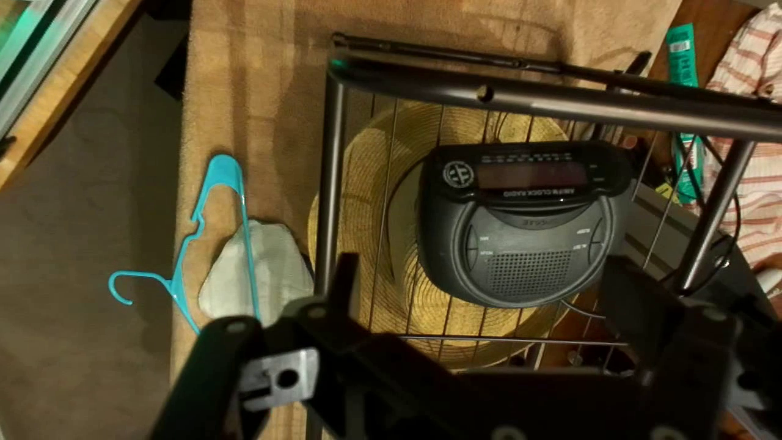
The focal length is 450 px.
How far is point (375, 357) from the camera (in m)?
0.090
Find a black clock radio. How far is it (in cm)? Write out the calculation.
Pixel: (525, 202)
Endpoints: (417, 227), (623, 222)
Size in pixels = sqrt((623 - 417)^2 + (227 - 222)^2) = 206 px
Real size: about 13.1 cm
Depth = focal length * real size / size in pixels = 450 * 13.1 / 206 = 28.6 cm
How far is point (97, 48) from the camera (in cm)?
49.8
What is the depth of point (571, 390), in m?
0.090
